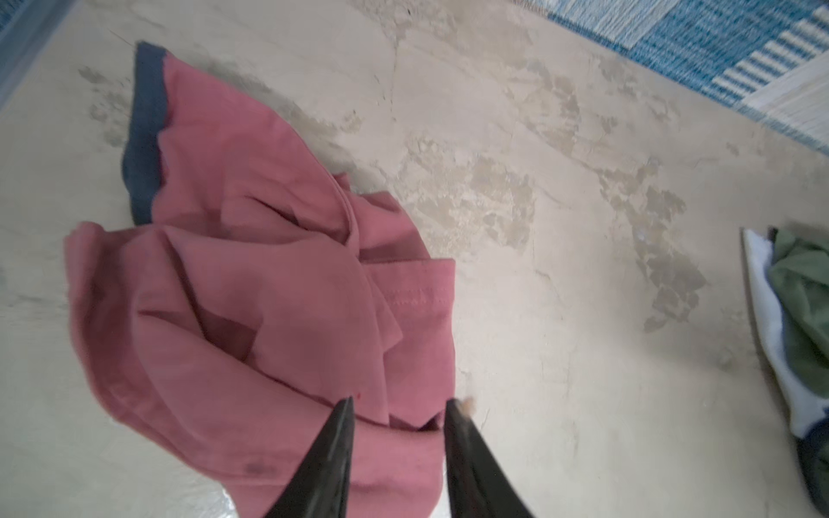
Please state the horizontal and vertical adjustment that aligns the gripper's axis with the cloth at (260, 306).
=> 6.5 centimetres to the left, then 0.2 centimetres up.
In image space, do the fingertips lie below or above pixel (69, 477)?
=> Above.
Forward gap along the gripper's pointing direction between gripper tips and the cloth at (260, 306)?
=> 5.3 centimetres.
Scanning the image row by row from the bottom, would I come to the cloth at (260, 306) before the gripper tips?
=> No.
